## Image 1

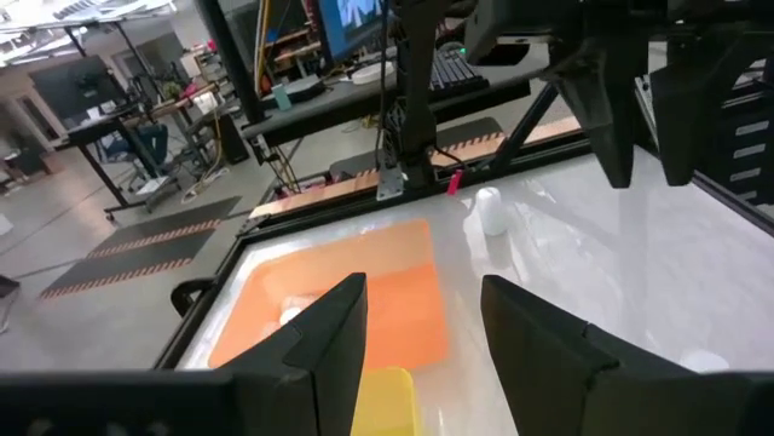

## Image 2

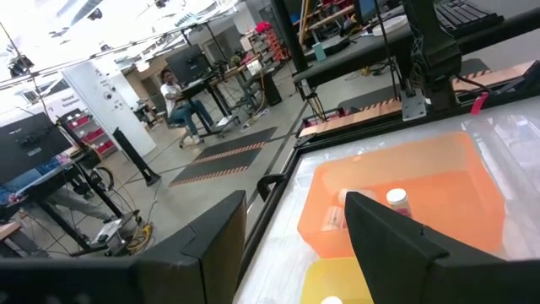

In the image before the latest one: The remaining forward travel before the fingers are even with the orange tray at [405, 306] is 31.7 cm.
